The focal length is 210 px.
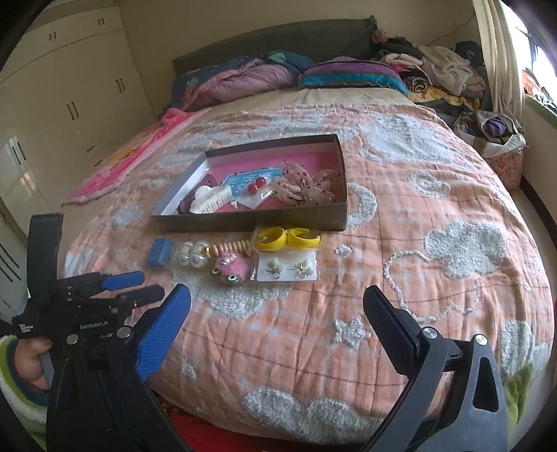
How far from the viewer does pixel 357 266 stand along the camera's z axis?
0.219m

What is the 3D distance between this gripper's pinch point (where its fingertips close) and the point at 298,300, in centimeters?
9.1

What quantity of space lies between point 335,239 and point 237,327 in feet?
0.489

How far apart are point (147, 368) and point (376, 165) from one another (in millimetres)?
401

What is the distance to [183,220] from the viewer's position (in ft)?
0.960

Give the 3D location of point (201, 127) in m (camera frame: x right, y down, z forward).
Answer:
(-0.309, -0.410, 0.765)

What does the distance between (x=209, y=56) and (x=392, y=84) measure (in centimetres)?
185.7

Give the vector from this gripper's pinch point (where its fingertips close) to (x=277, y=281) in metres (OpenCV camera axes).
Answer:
(0.000, 0.020, 0.092)

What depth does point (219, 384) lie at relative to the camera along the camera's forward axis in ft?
0.548

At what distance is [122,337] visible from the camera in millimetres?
61

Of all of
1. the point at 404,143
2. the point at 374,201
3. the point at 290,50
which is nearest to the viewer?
the point at 374,201

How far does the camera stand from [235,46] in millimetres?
1530

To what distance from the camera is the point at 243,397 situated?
0.516ft

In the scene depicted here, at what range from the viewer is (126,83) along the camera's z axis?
5.766ft

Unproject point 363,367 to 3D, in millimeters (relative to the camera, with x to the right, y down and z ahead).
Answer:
(77, 123, 147)

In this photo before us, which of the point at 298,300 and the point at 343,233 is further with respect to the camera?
the point at 343,233

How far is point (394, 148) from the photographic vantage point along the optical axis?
378mm

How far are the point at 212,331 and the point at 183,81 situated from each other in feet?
5.322

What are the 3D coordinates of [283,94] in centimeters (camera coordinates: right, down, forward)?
(3.7, -75.0, 103.3)

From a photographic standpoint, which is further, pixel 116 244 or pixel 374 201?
pixel 116 244

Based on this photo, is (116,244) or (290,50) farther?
(290,50)

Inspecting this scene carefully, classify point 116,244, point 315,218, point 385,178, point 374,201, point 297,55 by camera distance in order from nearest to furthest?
point 315,218 < point 374,201 < point 385,178 < point 116,244 < point 297,55

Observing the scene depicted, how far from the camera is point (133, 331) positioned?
0.066 meters

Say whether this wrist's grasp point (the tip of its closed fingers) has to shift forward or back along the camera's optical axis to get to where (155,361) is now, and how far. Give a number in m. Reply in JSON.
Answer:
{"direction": "back", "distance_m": 0.064}

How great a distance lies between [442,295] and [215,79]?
151.2 cm

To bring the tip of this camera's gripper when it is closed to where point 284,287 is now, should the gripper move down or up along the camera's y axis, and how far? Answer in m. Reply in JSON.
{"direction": "down", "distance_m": 0.027}

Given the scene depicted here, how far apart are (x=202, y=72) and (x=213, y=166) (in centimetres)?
121.1
